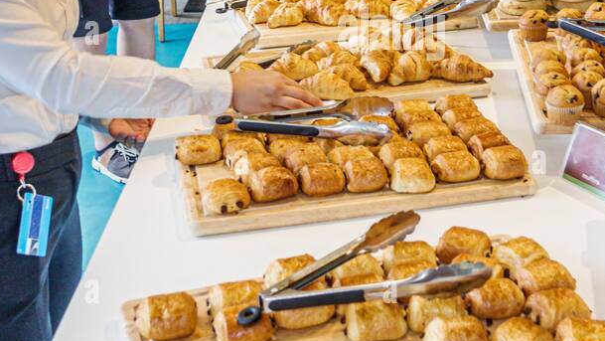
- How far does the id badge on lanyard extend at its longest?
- 0.13 m.
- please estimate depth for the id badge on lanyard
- 1.73 m.
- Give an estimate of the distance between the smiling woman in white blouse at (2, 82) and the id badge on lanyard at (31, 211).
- 0.17 m.
